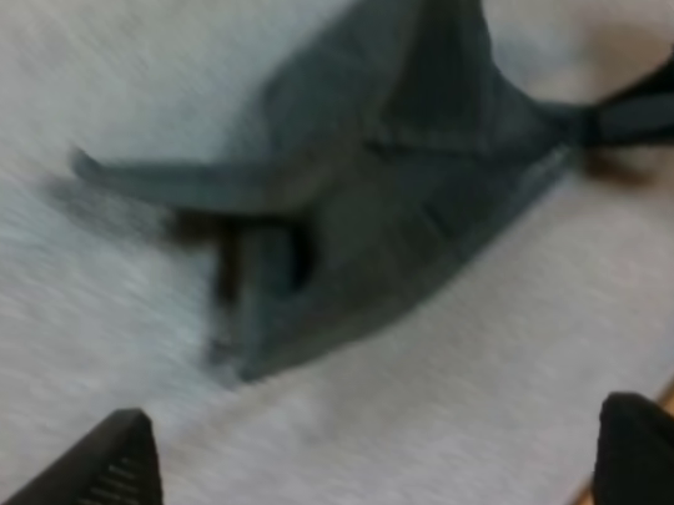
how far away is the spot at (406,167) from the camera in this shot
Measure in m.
0.402 m.
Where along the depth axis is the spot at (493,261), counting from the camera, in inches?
16.4 in.
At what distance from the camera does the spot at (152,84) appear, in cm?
37.3 cm.
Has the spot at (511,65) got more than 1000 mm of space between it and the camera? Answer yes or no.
No.
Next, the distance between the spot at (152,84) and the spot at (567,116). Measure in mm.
249 mm.
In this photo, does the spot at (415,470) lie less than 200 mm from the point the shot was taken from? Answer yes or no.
No.
